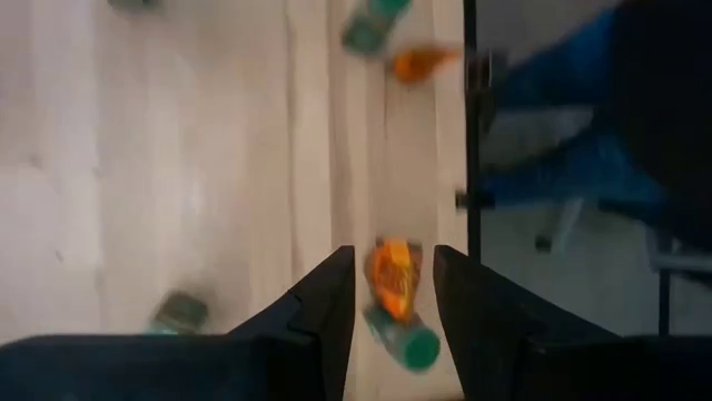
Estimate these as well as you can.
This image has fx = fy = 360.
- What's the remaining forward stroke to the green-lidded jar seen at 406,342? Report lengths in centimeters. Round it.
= 18
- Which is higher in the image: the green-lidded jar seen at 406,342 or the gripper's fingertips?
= the gripper's fingertips
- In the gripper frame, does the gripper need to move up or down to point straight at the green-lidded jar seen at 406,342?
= down
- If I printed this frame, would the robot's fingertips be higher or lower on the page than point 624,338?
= higher
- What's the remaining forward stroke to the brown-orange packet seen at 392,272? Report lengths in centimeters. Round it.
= 24
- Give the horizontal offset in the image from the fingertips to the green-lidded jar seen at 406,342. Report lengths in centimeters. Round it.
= right 3
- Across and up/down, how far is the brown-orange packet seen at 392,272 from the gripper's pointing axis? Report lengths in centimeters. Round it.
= right 2 and down 14
